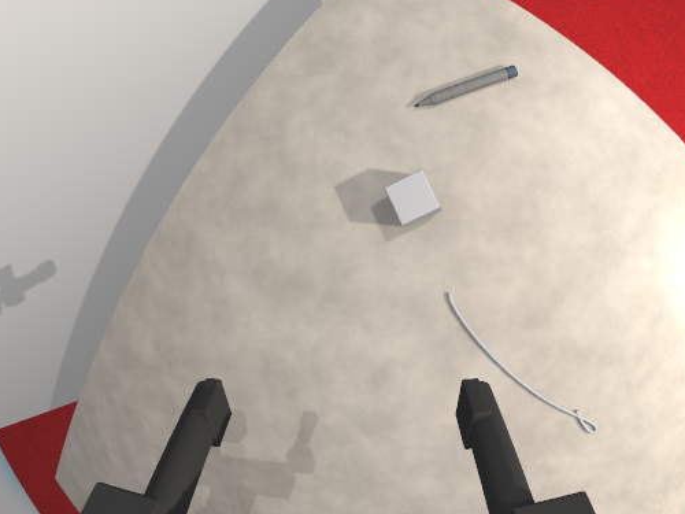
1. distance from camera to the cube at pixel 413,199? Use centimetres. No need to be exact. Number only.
38
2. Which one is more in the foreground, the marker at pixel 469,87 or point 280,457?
marker at pixel 469,87
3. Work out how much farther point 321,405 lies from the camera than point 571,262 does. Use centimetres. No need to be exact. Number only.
10
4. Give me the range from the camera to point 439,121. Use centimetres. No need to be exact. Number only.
41
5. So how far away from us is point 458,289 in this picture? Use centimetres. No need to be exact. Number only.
41
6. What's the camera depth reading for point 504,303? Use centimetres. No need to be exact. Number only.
39
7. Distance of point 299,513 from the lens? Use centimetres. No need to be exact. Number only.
49
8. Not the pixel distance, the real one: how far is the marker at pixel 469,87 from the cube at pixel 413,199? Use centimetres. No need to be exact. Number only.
15
